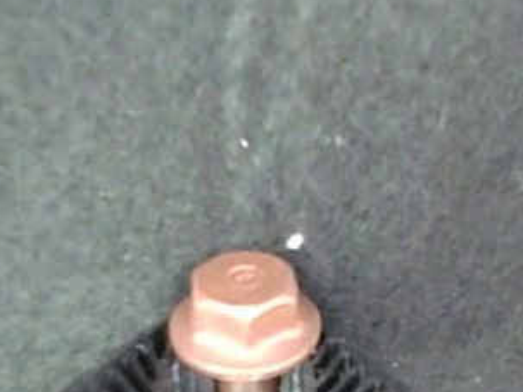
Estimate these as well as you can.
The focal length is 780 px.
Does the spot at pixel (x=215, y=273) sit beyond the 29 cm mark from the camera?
No.
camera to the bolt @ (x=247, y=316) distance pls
10.6 cm.
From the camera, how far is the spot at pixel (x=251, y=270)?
11.6 cm.
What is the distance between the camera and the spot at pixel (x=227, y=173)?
11.0 cm.
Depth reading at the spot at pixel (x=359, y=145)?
10.7 cm.
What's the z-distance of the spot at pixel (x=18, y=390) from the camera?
12.9 cm.
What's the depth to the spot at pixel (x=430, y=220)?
11.2 cm.
